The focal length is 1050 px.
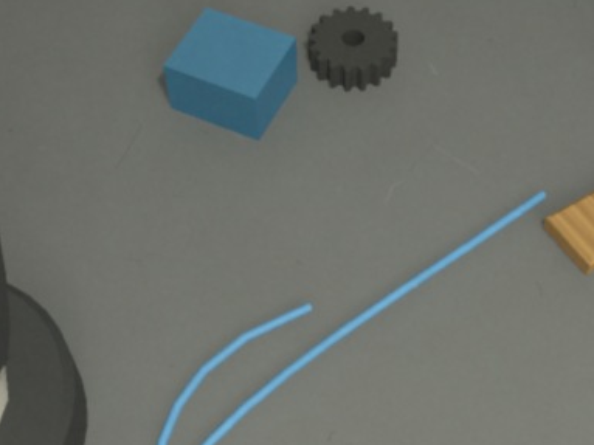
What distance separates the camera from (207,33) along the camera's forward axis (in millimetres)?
515

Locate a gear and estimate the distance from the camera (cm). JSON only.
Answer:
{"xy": [352, 48], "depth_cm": 53.0}

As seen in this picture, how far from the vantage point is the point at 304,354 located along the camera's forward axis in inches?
17.62

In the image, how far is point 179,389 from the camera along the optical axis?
0.443 metres

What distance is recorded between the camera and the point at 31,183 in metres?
0.506

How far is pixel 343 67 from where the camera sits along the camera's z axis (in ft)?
1.717

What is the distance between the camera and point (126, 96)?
0.536 meters

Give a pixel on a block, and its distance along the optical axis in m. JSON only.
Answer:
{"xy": [231, 73], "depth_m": 0.500}

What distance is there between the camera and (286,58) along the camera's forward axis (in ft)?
1.672
